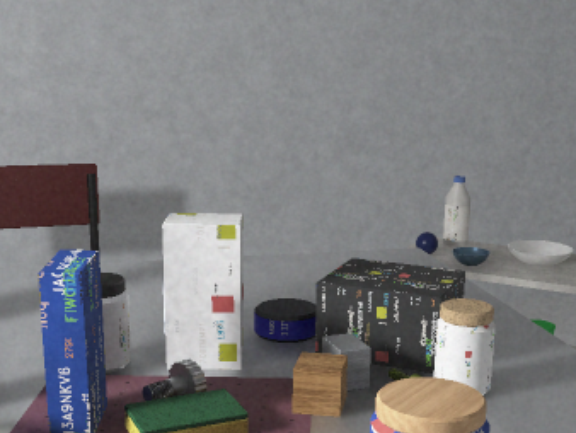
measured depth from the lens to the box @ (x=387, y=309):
1069 millimetres
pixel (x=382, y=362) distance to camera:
1084 millimetres
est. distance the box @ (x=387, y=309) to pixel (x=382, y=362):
66 millimetres
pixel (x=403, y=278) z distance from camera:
1117 millimetres
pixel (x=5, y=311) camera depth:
1279 millimetres
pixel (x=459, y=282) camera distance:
1126 millimetres
